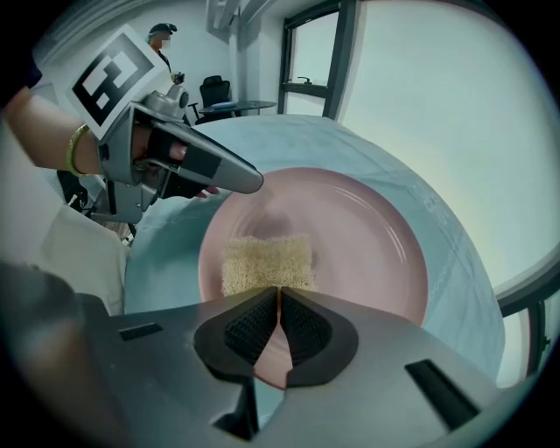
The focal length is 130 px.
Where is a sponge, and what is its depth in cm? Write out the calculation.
Location: (267, 262)
Edges: (222, 266), (312, 261)
Span in the image = √((312 - 222)² + (266 - 261)²) = 90 px
Physical span ≈ 9.1 cm
Distance = focal length · physical span / span in the image = 130 · 9.1 / 90 = 13.1 cm
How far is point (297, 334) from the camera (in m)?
0.080
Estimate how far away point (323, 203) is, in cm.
19.0
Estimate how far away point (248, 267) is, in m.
0.125
